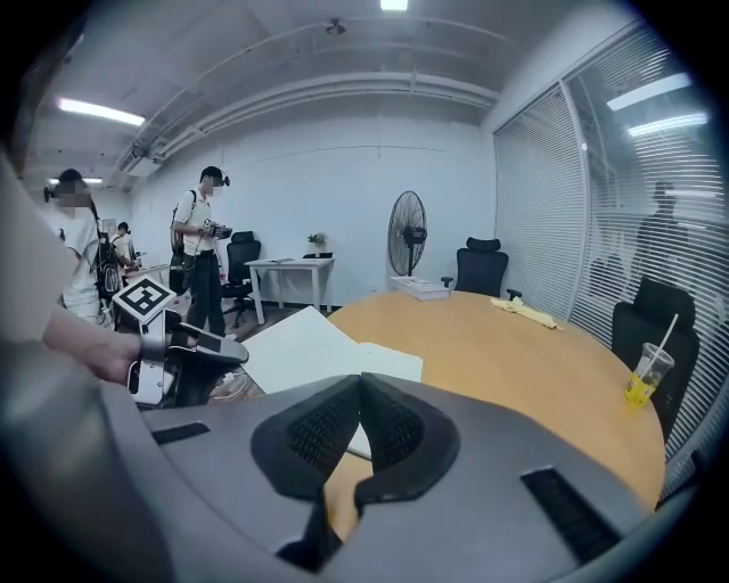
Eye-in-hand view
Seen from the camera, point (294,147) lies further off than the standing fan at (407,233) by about 0.29 m.
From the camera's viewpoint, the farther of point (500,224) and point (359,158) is point (359,158).
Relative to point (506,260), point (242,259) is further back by 0.71 m.
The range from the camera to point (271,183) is 1.96 m.
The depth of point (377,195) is 1.89 m.
